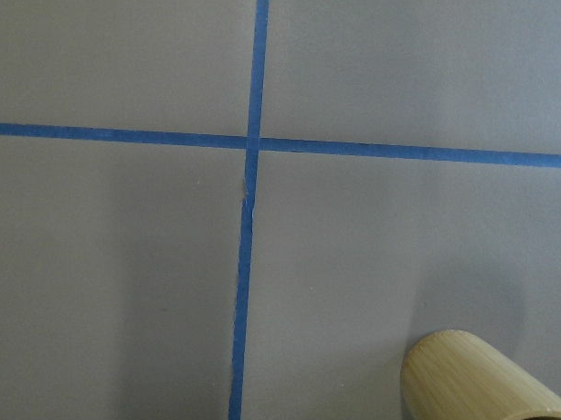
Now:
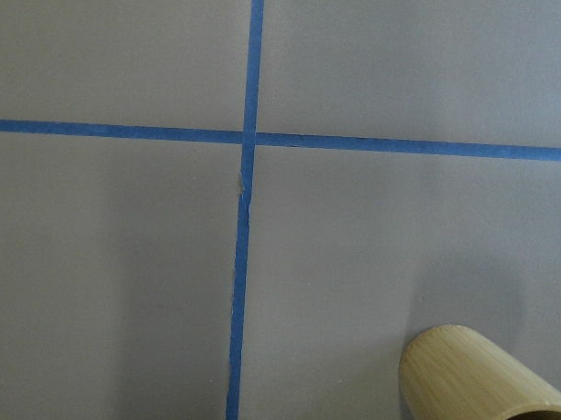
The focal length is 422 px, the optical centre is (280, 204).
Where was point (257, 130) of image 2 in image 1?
[261, 135]
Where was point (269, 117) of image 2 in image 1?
[273, 122]
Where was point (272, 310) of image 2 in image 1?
[275, 315]
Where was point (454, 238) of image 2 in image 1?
[456, 244]
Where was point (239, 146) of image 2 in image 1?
[243, 151]
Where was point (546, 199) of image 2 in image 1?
[548, 205]
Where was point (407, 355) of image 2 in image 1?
[408, 360]
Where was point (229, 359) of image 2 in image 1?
[232, 362]
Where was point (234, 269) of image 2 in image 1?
[237, 273]
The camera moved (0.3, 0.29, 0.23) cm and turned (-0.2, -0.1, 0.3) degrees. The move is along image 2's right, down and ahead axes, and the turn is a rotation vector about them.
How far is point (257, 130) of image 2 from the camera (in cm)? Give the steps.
Match in image 1: (261, 135)
Lens distortion: small
With the camera's turn undone = (261, 135) rotated by (0.2, 0.1, -0.3) degrees = (261, 134)
Shift in x = 261 - 257 = 4 px, too small to triangulate
Depth by eye ≈ 33.5 cm
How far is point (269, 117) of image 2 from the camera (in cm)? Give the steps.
Match in image 1: (273, 122)
Lens distortion: small
With the camera's turn undone = (273, 122) rotated by (0.2, 0.1, -0.3) degrees = (273, 121)
Shift in x = 273 - 269 = 4 px, too small to triangulate
Depth by eye ≈ 33.5 cm
